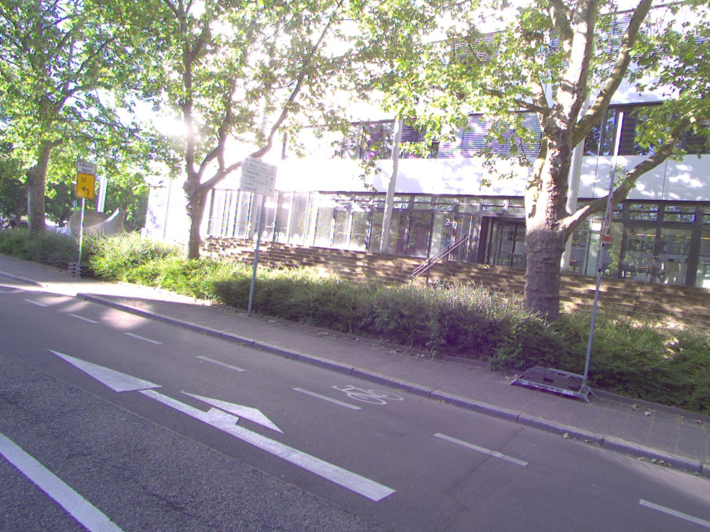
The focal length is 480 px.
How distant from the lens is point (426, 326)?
9087mm

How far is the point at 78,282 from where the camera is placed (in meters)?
15.0

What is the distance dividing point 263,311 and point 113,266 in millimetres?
6369

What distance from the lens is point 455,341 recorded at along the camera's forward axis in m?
9.04

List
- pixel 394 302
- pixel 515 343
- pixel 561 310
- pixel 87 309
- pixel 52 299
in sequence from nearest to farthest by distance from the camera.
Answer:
pixel 515 343 → pixel 561 310 → pixel 394 302 → pixel 87 309 → pixel 52 299

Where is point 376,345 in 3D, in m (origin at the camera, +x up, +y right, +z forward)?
(-1.52, 0.44, 9.52)

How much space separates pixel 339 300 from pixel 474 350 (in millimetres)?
3393

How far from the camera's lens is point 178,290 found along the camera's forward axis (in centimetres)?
1355

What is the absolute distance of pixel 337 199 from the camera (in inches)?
1078

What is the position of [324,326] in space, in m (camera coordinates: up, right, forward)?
(-1.27, -0.65, 10.57)

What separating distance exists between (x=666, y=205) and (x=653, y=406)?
14139 millimetres

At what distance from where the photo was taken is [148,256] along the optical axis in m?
15.5

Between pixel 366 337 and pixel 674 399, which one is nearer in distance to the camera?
pixel 674 399

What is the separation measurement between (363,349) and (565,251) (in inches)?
162

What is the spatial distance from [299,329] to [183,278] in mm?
4536

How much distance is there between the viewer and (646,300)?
13452 mm

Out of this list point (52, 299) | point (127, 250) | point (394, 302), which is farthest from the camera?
point (127, 250)

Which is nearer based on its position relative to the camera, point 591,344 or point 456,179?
point 591,344

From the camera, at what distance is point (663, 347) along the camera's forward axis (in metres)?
7.55

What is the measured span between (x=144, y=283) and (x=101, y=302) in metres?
2.56

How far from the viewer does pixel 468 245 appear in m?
22.4

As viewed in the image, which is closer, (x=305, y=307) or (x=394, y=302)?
(x=394, y=302)

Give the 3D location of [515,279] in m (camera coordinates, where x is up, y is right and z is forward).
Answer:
(-0.44, 5.51, 16.14)
